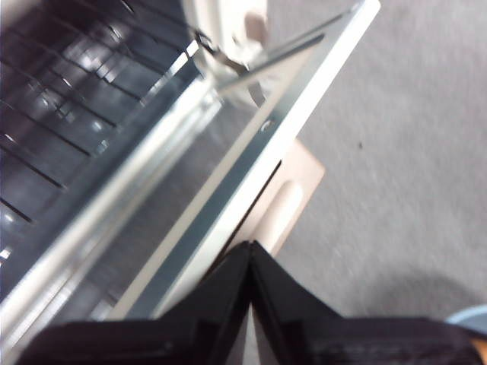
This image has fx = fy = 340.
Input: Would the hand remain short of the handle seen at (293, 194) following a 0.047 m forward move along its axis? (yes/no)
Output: No
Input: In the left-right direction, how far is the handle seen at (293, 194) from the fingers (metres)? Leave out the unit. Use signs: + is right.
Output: +0.017
